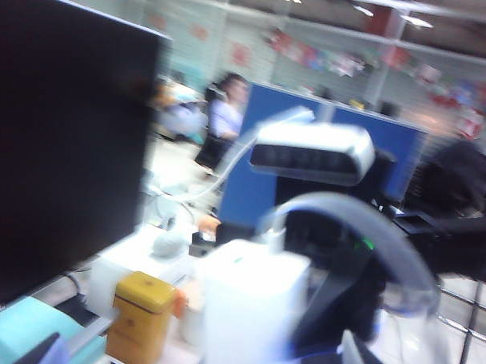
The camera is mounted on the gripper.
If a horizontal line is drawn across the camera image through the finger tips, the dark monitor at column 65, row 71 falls above it.
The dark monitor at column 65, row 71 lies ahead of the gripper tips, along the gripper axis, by 31.2 centimeters.
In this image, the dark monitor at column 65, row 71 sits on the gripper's left.
